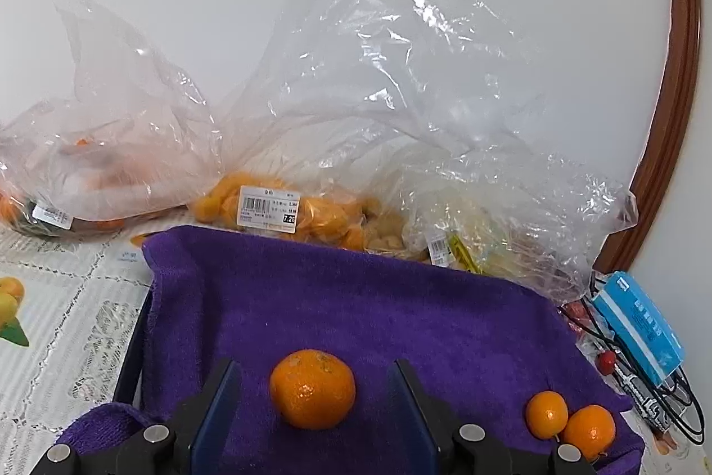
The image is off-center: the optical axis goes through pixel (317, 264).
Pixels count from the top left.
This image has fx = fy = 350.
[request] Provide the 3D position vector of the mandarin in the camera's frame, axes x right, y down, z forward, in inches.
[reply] 0.0, 2.0, 6.1
